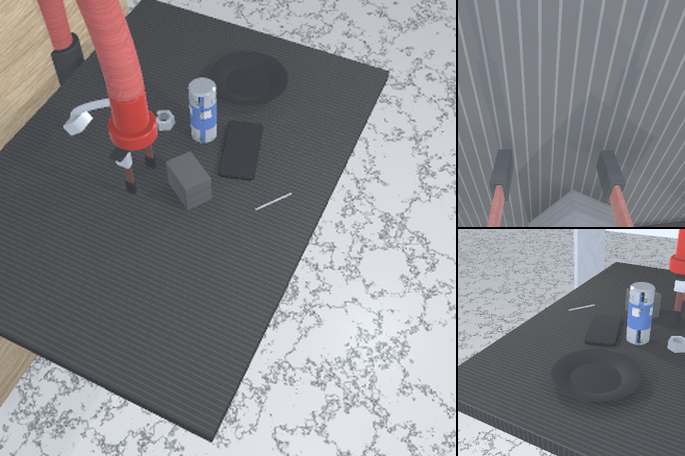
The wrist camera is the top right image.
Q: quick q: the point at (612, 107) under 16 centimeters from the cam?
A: Yep
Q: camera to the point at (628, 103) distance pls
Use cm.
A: 12.9 centimeters
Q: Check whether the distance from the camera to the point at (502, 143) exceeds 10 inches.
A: Nope
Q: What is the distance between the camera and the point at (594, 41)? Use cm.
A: 10.6 centimeters
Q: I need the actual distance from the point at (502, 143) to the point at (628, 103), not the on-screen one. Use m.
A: 0.091 meters
